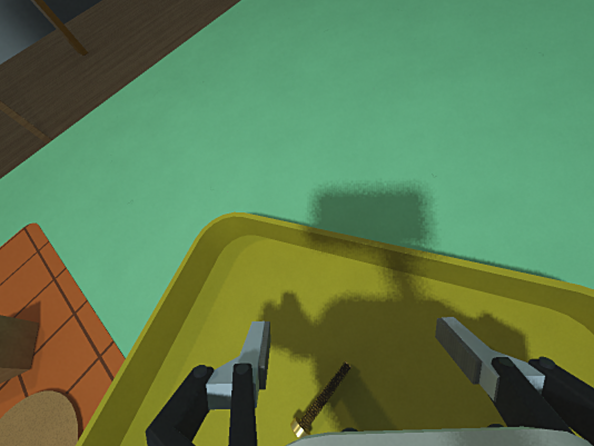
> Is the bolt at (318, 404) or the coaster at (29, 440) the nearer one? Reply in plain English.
The nearer to the camera, of the bolt at (318, 404) and the coaster at (29, 440), is the bolt.
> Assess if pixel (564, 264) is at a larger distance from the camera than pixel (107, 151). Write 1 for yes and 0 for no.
0
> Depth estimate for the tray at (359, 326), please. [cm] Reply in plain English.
The depth of the tray at (359, 326) is 17.7 cm.
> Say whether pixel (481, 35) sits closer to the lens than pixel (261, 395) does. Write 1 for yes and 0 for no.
0
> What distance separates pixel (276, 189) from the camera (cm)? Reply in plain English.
From the lens, pixel (276, 189) is about 25.5 cm away.
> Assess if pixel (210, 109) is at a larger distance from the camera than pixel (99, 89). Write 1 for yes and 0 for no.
0
